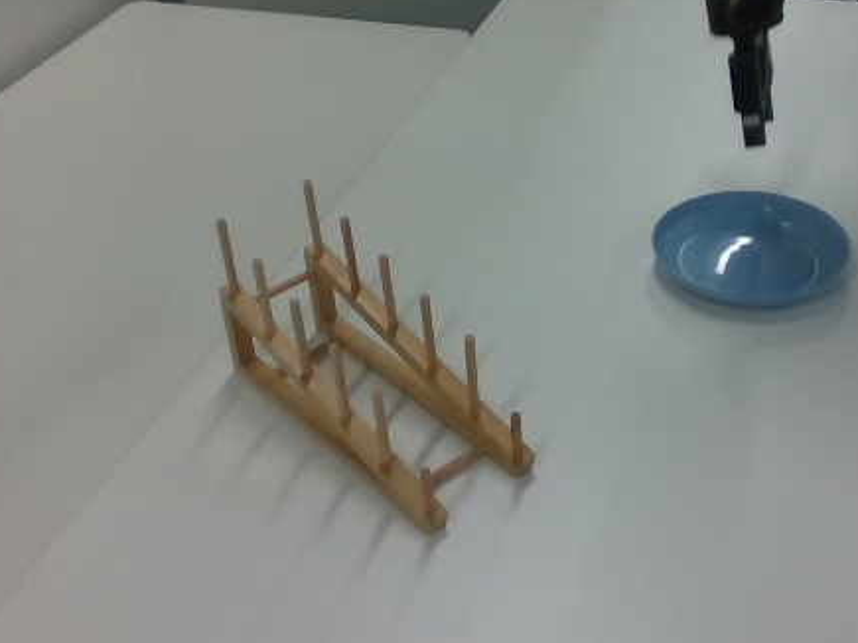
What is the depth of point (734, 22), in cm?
121.4
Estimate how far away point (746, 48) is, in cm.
122.0
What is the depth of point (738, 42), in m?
1.220
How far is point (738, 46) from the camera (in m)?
1.222
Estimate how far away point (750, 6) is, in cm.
120.4
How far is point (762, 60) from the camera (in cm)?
123.5
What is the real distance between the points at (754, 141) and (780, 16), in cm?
12.7
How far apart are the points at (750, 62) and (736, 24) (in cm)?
4.7
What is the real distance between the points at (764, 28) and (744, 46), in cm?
2.5
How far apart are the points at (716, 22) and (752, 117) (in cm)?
10.3
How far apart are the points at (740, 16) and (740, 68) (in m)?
0.054
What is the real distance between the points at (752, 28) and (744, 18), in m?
0.013
